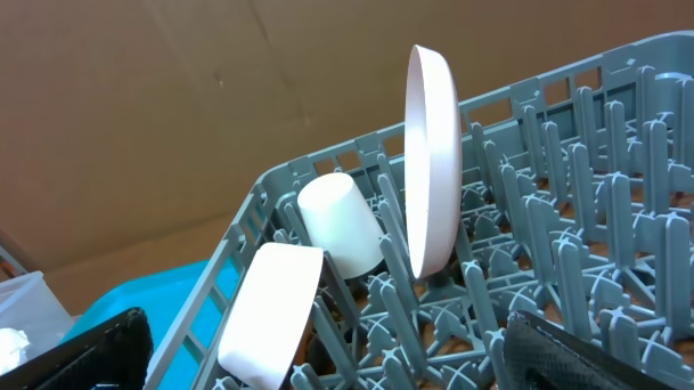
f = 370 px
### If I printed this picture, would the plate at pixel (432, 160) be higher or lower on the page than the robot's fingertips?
Higher.

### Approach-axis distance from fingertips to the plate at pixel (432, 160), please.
12.7 centimeters.

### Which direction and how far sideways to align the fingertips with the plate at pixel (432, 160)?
Right by 5.9 centimeters.

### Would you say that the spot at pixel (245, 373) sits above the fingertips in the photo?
No.

